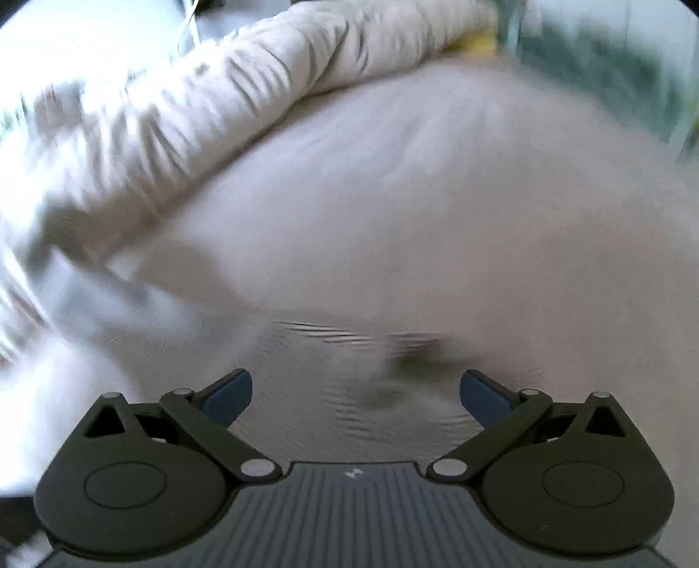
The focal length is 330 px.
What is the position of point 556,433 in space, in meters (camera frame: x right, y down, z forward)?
(0.056, 0.037, 0.073)

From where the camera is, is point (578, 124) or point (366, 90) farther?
point (366, 90)

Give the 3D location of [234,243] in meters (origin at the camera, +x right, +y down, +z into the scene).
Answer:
(-0.103, -0.047, 0.260)

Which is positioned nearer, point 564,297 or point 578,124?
point 564,297

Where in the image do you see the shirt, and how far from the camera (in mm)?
(350,350), 190 mm

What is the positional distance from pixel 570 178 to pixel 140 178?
426 millimetres

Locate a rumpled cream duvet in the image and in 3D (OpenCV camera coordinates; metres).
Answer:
(197, 114), at (-0.172, -0.200, 0.282)

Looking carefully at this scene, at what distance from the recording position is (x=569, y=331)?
172 mm

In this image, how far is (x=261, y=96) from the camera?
1.033 ft

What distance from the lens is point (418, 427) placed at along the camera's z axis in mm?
158

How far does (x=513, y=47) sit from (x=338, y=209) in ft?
2.30

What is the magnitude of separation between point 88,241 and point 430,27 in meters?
0.69

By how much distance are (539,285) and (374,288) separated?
11.2 centimetres

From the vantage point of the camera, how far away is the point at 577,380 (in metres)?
0.15

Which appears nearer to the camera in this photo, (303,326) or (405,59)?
(303,326)

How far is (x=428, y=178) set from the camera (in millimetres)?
269

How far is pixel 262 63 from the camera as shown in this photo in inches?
12.21

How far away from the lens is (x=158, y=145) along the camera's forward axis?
26.8cm

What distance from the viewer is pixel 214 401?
93mm
